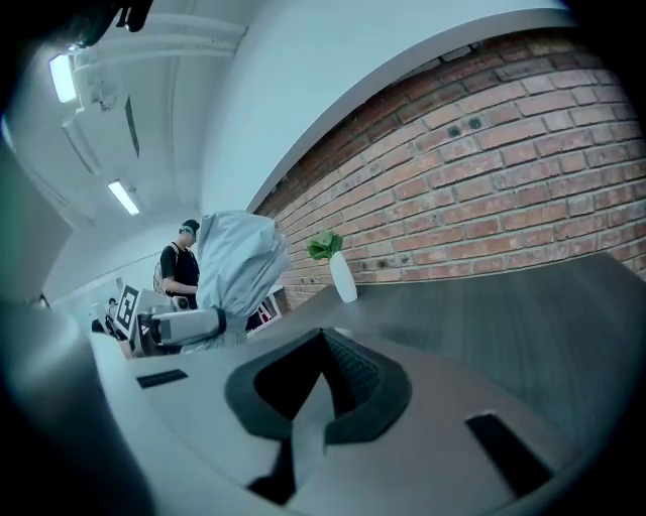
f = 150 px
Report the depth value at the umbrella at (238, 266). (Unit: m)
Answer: 0.146 metres
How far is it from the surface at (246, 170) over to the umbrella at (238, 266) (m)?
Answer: 1.025 metres
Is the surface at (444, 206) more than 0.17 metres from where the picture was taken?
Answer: Yep
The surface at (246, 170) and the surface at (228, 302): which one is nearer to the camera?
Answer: The surface at (228, 302)
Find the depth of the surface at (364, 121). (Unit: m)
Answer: 0.442 metres
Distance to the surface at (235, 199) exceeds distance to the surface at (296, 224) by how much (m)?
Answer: 0.258 metres
